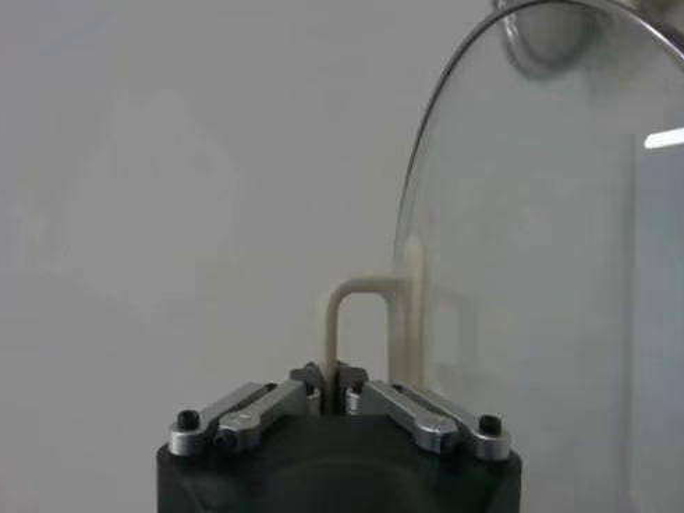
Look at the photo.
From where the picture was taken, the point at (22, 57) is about 21 inches away.
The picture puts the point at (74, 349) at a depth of 22 inches.
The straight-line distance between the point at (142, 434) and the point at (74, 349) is 6 inches.
